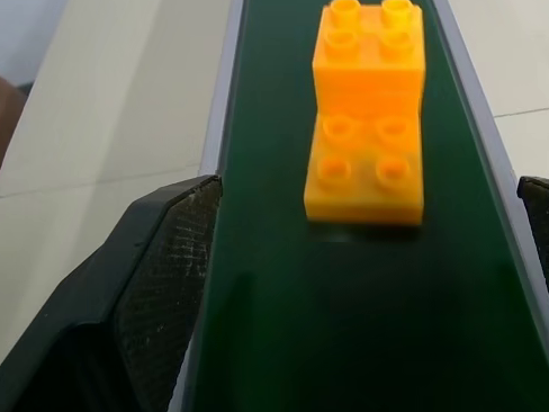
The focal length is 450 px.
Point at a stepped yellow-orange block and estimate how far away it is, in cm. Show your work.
Position in the image: (365, 125)
Edges: (363, 223), (365, 4)
Apparent size = sqrt((365 - 363)^2 + (223 - 4)^2) = 219 px
True size ≈ 6.1 cm
Distance from the camera = focal length * true size / apparent size = 450 * 6.1 / 219 = 12.5 cm
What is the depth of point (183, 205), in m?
0.082
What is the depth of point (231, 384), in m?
0.091
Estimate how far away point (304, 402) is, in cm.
8.8
